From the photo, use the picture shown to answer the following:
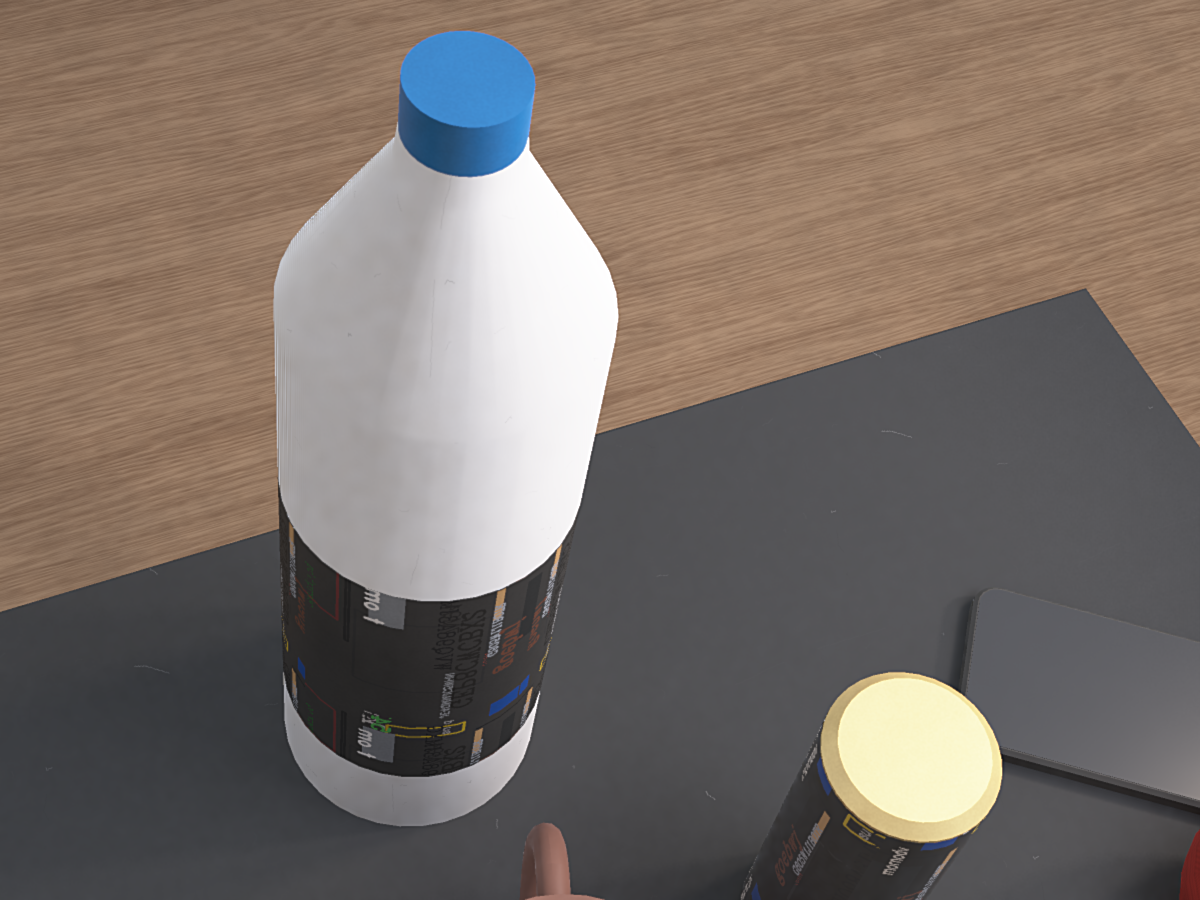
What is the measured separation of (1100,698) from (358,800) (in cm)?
27.7

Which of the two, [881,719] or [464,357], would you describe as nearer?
[464,357]

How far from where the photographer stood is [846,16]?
2.257 meters

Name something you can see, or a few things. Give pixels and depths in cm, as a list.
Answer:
- can (881, 796): 52.8 cm

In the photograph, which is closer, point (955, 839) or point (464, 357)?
point (464, 357)

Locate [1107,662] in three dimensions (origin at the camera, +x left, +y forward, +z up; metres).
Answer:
(-0.191, 0.711, -0.080)

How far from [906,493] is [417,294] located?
0.358 meters

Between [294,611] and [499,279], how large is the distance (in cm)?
16.9

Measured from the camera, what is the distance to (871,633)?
0.715 metres

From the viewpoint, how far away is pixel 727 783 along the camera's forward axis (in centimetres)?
67.2

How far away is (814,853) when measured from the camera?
0.560m

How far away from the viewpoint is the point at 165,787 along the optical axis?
0.645 meters

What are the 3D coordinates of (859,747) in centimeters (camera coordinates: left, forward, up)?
(-7.4, 53.6, -8.4)

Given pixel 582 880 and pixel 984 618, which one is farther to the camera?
pixel 984 618

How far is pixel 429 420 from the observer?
45.5 centimetres

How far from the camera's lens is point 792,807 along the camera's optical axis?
57.0cm

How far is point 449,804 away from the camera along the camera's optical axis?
0.640 m

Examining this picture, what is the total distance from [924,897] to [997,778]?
0.058 m
